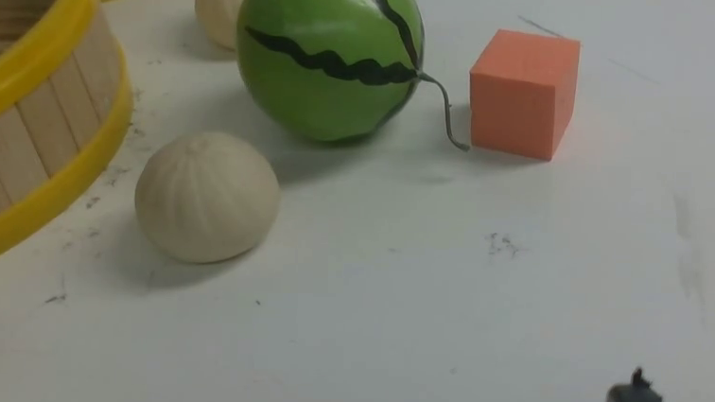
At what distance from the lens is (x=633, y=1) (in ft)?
1.414

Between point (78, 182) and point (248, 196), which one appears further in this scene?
point (78, 182)

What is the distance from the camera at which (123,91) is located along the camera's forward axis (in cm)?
38.8

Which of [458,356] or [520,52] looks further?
[520,52]

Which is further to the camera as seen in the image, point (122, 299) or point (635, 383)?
point (122, 299)

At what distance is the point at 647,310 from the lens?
0.904ft

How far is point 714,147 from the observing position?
0.338m

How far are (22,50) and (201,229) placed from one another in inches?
3.72

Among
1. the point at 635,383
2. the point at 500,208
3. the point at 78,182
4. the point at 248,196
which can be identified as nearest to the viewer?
the point at 635,383

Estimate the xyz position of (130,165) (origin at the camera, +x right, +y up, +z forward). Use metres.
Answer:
(-0.096, 0.015, 0.368)

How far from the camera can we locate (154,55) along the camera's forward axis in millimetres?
436

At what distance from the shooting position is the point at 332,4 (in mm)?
315

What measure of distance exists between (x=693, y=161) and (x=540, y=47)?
74 mm

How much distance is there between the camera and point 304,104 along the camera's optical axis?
0.329 meters

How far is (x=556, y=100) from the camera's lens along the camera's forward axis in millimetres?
324

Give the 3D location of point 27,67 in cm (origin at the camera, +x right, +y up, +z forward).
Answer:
(-11.7, 4.7, 31.5)

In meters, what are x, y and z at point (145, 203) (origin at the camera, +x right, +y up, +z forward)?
(-0.074, -0.001, 0.302)

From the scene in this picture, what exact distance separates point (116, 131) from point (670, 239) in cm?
23.1

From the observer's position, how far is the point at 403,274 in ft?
0.984

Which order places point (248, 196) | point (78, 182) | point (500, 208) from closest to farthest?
1. point (248, 196)
2. point (500, 208)
3. point (78, 182)

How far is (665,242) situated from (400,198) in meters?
0.099

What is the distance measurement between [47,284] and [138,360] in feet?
0.188

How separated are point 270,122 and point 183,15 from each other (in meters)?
0.119
